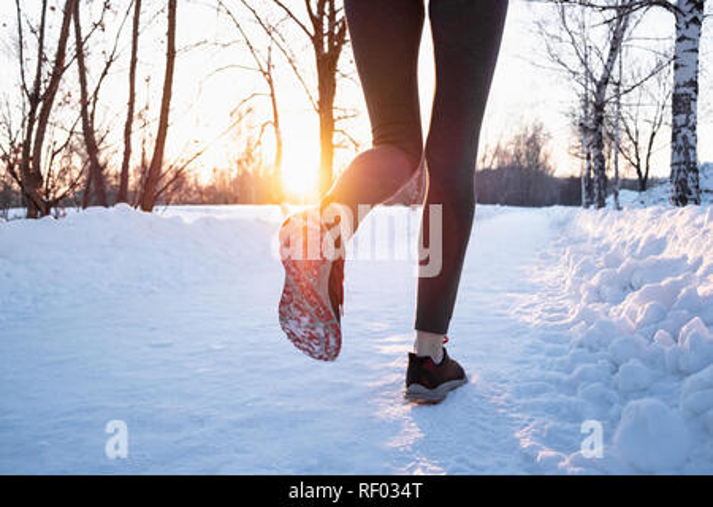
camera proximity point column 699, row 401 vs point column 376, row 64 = Point column 699, row 401
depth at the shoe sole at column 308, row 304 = 1002 millimetres
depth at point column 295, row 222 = 1027 millimetres
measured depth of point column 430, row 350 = 1111 millimetres
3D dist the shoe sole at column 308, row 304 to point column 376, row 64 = 500 millimetres
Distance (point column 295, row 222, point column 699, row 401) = 763 millimetres
